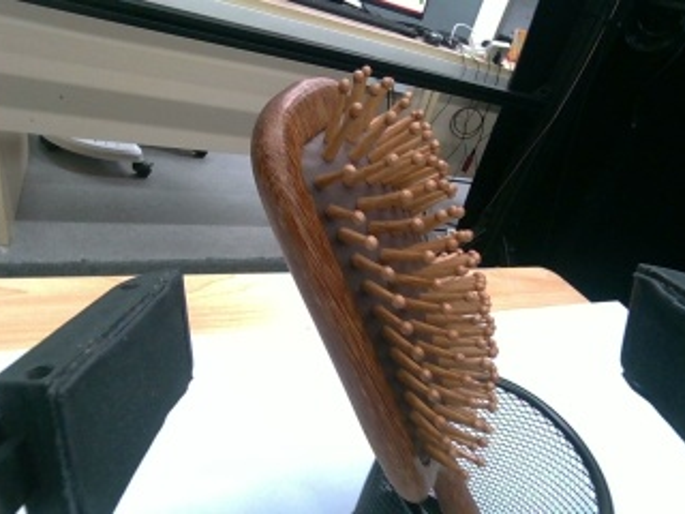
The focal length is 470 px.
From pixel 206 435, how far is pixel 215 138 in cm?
119.1

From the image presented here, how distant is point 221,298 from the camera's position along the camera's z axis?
14.85 inches

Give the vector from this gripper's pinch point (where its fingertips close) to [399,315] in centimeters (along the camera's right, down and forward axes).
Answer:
(0.1, 0.7, 0.4)

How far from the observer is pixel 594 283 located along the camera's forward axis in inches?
54.70

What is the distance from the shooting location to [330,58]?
3.230 ft

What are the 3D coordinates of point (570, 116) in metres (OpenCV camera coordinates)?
(0.627, -0.385, 1.250)

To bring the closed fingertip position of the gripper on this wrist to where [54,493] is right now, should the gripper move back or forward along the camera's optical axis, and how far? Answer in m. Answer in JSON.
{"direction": "back", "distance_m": 0.054}

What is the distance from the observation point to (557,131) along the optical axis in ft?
4.148

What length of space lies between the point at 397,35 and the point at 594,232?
2.751 feet

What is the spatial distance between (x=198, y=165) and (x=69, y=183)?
1.632ft

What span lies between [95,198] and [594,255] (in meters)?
1.598

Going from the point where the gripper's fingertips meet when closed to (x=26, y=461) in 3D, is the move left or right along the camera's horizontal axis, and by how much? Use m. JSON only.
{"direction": "left", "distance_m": 0.052}

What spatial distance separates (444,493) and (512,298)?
1.219 ft

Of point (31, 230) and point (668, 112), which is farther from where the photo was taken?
point (31, 230)

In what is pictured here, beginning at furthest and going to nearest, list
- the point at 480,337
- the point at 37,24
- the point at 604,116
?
the point at 604,116 > the point at 37,24 > the point at 480,337

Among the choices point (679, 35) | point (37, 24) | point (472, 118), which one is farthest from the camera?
point (472, 118)

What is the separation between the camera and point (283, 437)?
0.270 m

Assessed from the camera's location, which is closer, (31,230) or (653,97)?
(653,97)

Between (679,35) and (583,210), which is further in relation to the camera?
(583,210)

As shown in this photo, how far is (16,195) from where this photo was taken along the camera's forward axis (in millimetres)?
1354

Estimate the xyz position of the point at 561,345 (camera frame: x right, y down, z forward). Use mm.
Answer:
(205, 83, 426)

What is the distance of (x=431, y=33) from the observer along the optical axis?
148.7cm

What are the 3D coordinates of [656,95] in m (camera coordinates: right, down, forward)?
(0.832, -0.429, 1.195)

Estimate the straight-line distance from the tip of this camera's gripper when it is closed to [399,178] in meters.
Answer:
0.028

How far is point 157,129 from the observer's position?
1.261 m

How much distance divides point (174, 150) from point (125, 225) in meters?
0.635

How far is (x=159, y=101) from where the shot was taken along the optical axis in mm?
1216
